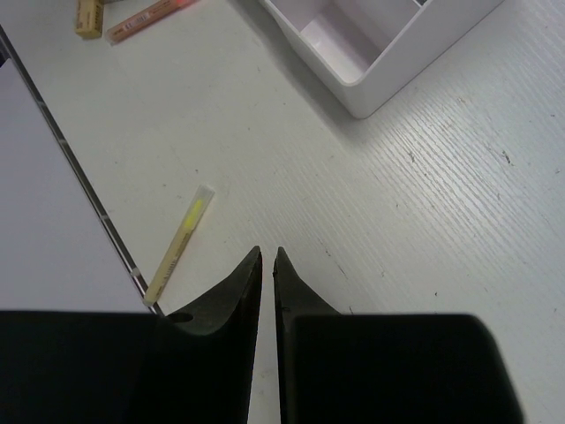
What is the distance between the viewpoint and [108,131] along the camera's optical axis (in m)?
0.334

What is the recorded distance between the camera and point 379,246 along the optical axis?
0.841ft

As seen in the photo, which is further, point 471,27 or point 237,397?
point 471,27

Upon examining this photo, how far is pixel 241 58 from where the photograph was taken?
0.294 metres

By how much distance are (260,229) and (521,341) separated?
0.199m

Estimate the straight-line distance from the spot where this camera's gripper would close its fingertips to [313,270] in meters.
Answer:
0.127

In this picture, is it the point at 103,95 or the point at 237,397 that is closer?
the point at 237,397

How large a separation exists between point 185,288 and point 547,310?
0.271 metres

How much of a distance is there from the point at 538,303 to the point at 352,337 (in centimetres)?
25.6

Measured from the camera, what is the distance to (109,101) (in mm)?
335

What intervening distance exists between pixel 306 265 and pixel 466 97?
16.8 cm

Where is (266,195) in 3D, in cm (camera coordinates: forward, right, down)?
(28.4, -1.4, -1.8)

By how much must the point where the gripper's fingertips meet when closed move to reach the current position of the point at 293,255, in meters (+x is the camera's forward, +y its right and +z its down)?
(0.126, 0.015, 0.014)

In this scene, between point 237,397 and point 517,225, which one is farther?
point 517,225

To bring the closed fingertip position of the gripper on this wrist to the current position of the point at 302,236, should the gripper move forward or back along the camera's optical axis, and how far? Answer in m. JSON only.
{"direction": "forward", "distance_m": 0.124}

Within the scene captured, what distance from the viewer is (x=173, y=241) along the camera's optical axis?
30.1 cm

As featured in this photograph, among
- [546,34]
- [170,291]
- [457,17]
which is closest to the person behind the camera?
[457,17]

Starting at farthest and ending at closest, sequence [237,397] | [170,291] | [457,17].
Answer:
[170,291]
[457,17]
[237,397]

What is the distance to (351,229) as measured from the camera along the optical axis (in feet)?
0.862

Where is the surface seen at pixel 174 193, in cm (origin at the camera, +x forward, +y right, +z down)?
(31.0, -9.7, -2.2)

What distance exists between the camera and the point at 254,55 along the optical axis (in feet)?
0.953

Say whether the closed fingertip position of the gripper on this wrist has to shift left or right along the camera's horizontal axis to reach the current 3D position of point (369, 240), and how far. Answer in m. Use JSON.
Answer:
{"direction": "right", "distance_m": 0.071}

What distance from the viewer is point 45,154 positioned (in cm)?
35.6

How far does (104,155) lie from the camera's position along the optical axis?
0.334 metres

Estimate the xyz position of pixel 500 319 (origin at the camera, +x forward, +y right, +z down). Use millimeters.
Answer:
(231, 148, 69)

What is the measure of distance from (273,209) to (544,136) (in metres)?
0.196

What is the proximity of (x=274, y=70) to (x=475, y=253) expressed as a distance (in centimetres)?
20.8
